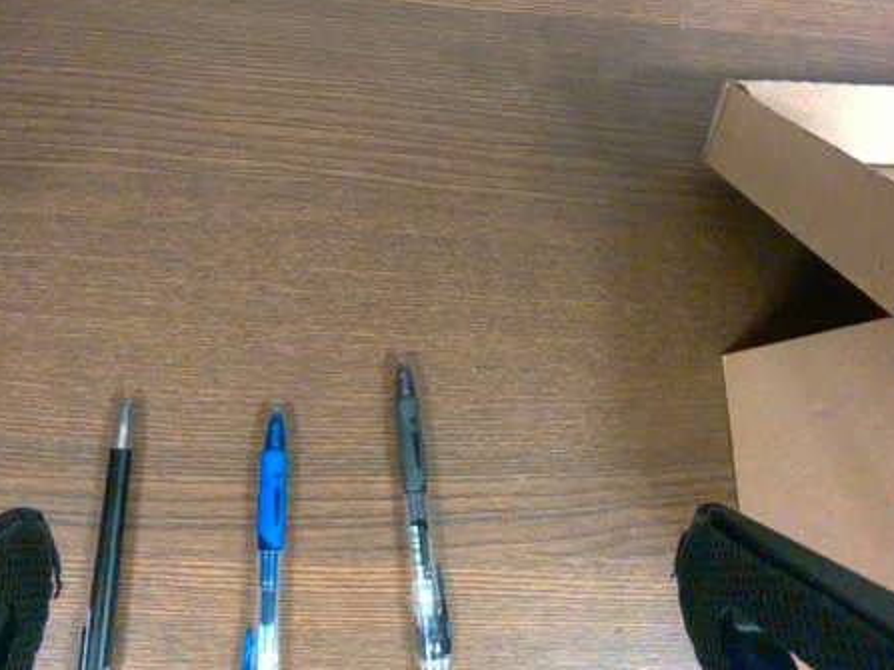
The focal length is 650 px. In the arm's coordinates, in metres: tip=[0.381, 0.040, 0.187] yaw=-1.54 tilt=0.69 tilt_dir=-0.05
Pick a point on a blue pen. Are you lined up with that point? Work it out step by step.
Blue pen: pixel (275, 463)
Spot straight below the gripper: (342, 488)
Gap right in the picture: about -0.030 m
Gap up in the picture: about 0.011 m
Picture right, in the arm's axes = (cos(yaw), sin(yaw)) = (cos(-1.54), sin(-1.54)) = (0.031, -1.000)
Picture up, in the arm's axes = (-sin(yaw), cos(yaw)) = (1.000, 0.031)
Move = gap right * picture right + gap up * picture up = -0.030 * (0.031, -1.000) + 0.011 * (1.000, 0.031) = (0.010, 0.030) m
Goal = tip + move = (0.381, 0.040) + (0.010, 0.030) = (0.391, 0.070) m
Distance to move = sqrt(0.010^2 + 0.030^2) = 0.032 m
Lined up (within 0.02 m)? 0.032 >= 0.02, so no
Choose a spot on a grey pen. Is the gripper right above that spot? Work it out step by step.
Grey pen: pixel (429, 577)
Spot straight below the gripper: (342, 488)
Gap right in the picture: about 0.038 m
Gap up in the picture: about -0.036 m
Picture right, in the arm's axes = (cos(yaw), sin(yaw)) = (cos(-1.54), sin(-1.54)) = (0.031, -1.000)
Picture up, in the arm's axes = (-sin(yaw), cos(yaw)) = (1.000, 0.031)
Move = gap right * picture right + gap up * picture up = 0.038 * (0.031, -1.000) + (-0.036) * (1.000, 0.031) = (-0.035, -0.039) m
Goal = tip + move = (0.381, 0.040) + (-0.035, -0.039) = (0.346, 0.001) m
Distance to move = sqrt((-0.035)^2 + (-0.039)^2) = 0.052 m
Lined up (within 0.02 m)? 0.052 >= 0.02, so no
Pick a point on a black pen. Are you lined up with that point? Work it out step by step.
Black pen: pixel (97, 637)
Spot straight below the gripper: (342, 488)
Gap right in the picture: about -0.099 m
Gap up in the picture: about -0.059 m
Picture right, in the arm's axes = (cos(yaw), sin(yaw)) = (cos(-1.54), sin(-1.54)) = (0.031, -1.000)
Picture up, in the arm's axes = (-sin(yaw), cos(yaw)) = (1.000, 0.031)
Move = gap right * picture right + gap up * picture up = -0.099 * (0.031, -1.000) + (-0.059) * (1.000, 0.031) = (-0.062, 0.097) m
Goal = tip + move = (0.381, 0.040) + (-0.062, 0.097) = (0.319, 0.137) m
Distance to move = sqrt((-0.062)^2 + 0.097^2) = 0.115 m
Lined up (within 0.02 m)? 0.115 >= 0.02, so no
